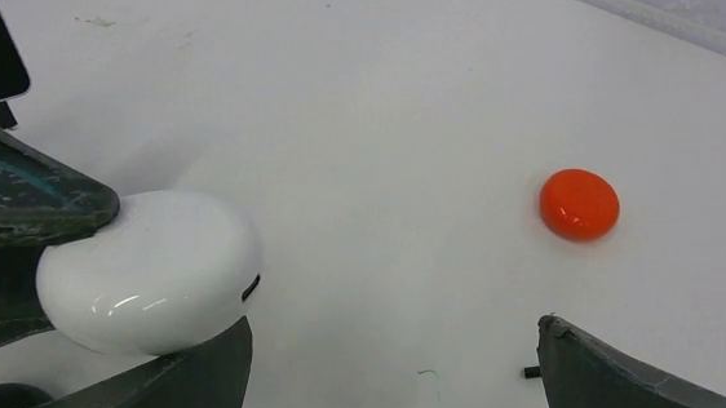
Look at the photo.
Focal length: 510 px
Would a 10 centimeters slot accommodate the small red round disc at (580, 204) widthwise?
Yes
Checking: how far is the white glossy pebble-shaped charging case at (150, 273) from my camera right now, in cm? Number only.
10.5
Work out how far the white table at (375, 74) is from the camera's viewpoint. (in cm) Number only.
37.3
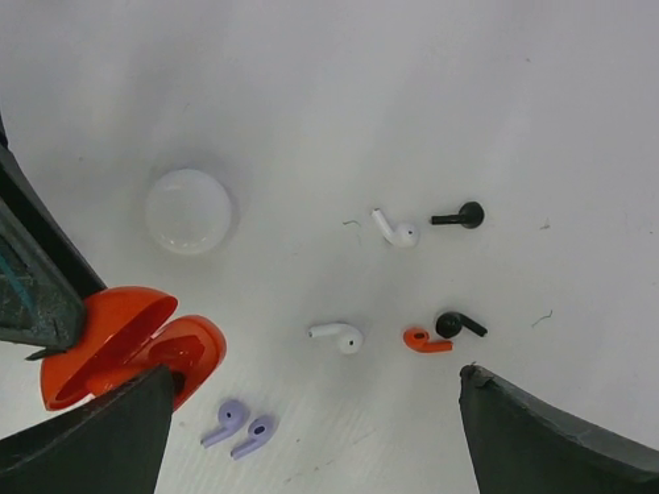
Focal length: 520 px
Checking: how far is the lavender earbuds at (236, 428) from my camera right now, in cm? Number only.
30.5
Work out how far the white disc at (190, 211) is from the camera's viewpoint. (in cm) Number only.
29.4
